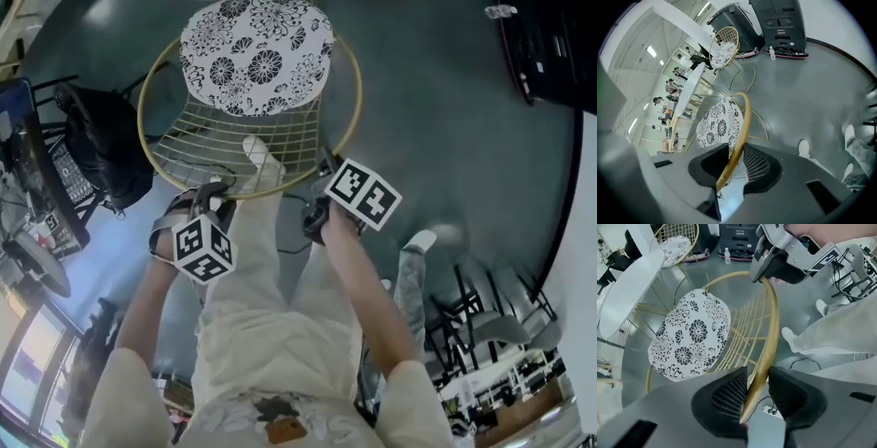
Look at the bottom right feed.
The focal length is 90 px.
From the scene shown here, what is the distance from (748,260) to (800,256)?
1385mm

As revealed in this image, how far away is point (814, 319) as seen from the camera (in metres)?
0.841

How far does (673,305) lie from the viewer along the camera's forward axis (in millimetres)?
1106

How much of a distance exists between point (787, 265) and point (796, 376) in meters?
0.185

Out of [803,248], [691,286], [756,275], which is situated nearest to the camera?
[803,248]

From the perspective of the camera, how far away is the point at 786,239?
7.7 centimetres

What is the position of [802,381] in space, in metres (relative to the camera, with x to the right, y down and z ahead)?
(0.050, 0.039, 0.062)

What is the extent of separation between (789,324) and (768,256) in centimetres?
89.3

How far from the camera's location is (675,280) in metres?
1.184

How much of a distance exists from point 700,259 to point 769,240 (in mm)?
1642

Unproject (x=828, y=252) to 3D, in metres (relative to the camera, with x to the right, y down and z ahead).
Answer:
(0.101, -0.095, 0.049)

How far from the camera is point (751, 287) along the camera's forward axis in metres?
1.008

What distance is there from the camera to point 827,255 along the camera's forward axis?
0.178 ft

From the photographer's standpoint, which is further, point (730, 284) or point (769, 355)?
point (730, 284)

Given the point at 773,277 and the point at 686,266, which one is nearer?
the point at 773,277

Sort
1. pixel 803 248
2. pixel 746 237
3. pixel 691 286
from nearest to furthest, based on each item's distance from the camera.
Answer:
pixel 803 248 < pixel 746 237 < pixel 691 286

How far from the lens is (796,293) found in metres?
0.912

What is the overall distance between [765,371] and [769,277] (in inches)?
8.06

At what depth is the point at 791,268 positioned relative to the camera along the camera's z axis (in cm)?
13.1

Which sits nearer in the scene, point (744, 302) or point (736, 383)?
point (736, 383)

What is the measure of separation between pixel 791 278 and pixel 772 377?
0.616ft

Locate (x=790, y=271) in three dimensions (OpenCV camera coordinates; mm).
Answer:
(100, -126, 137)

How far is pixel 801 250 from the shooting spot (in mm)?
75
